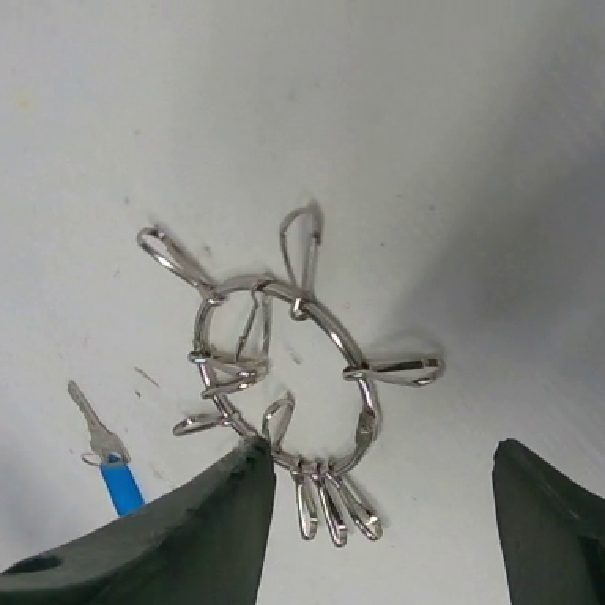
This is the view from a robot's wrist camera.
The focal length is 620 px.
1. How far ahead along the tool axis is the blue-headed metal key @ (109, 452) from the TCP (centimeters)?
10.3
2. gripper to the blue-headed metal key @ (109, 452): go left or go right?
left
